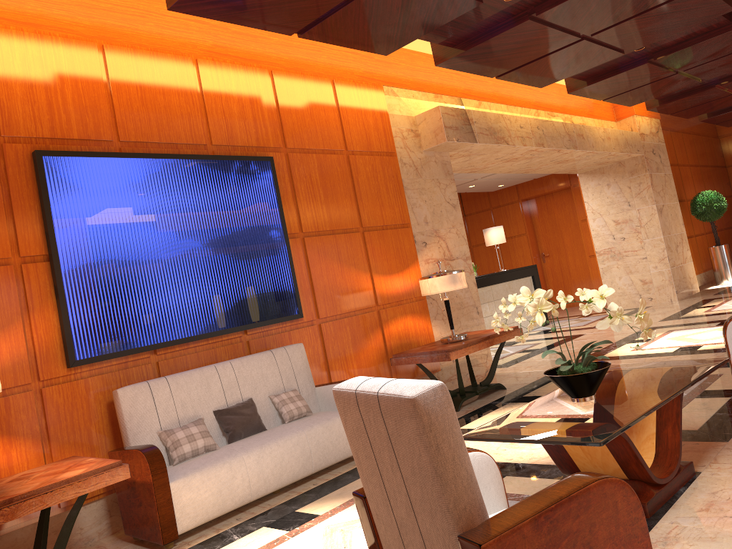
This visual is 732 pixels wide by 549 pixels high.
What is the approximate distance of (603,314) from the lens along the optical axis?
38.6 feet

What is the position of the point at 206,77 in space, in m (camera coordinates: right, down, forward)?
(-1.35, -1.45, 5.36)

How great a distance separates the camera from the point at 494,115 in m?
8.04

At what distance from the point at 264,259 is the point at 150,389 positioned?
154 centimetres

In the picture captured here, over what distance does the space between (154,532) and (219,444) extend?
0.82 m

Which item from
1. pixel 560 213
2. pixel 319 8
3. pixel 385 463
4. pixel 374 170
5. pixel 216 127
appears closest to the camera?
pixel 385 463

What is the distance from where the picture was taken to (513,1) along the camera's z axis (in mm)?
5282

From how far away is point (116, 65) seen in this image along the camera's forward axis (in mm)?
4782

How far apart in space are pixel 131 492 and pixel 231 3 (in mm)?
3160

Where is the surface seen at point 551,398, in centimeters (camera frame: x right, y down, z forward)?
(99, 79, 337)

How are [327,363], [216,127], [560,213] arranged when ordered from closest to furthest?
[216,127] → [327,363] → [560,213]

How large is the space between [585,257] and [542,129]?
621 centimetres

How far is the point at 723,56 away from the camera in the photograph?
317 inches

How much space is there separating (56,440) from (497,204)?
12658mm

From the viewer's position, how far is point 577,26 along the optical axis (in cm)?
589

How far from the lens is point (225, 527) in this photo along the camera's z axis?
3851 mm

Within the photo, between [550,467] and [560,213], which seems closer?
[550,467]

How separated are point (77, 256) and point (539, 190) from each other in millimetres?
11960

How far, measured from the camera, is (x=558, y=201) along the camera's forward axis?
14635 mm

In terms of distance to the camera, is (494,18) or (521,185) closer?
(494,18)

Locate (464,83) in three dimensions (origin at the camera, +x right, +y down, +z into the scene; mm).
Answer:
(1291, -2178, 8318)

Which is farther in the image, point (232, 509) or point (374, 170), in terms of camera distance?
point (374, 170)

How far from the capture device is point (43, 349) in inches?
159
